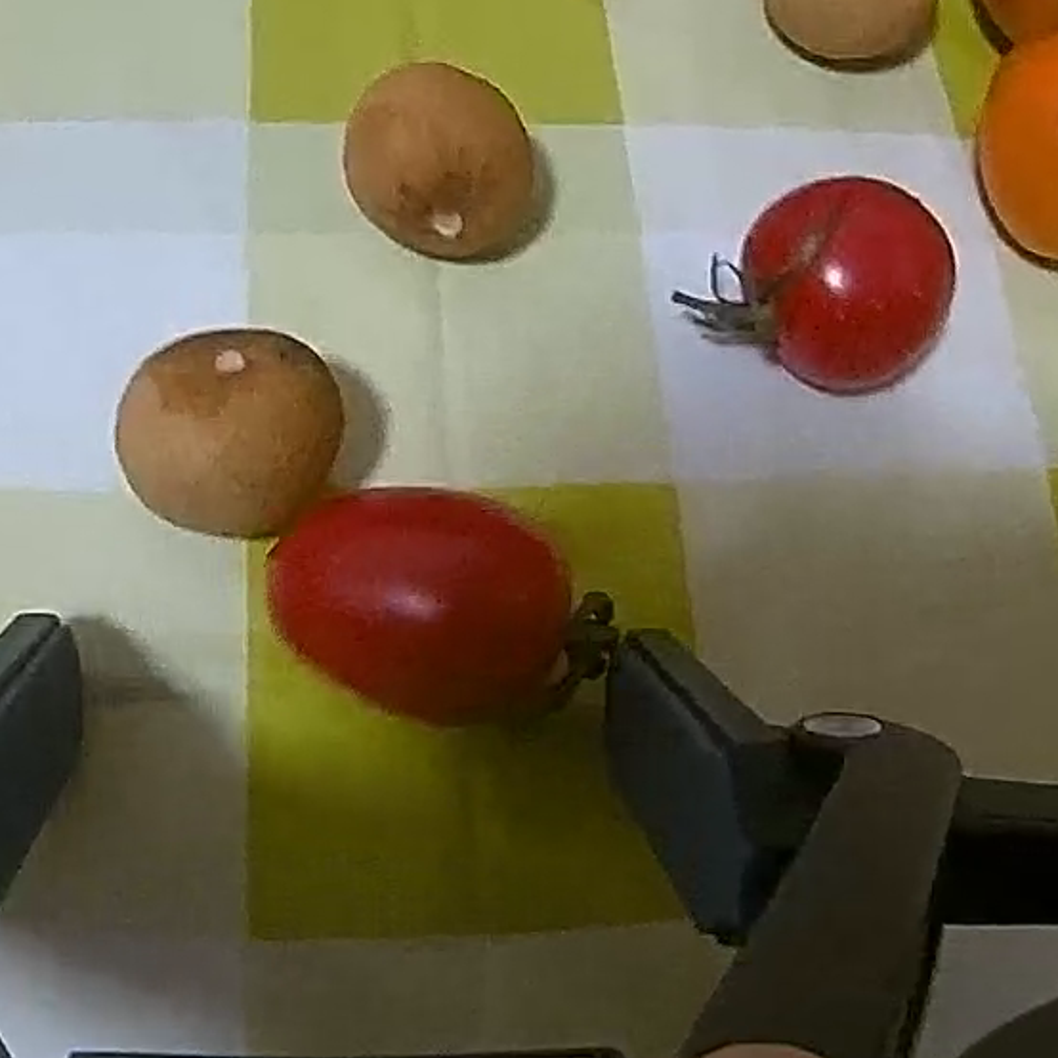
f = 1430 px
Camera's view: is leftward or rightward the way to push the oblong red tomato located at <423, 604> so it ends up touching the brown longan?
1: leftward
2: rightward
1
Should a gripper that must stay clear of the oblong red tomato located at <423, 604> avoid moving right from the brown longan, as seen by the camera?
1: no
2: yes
2
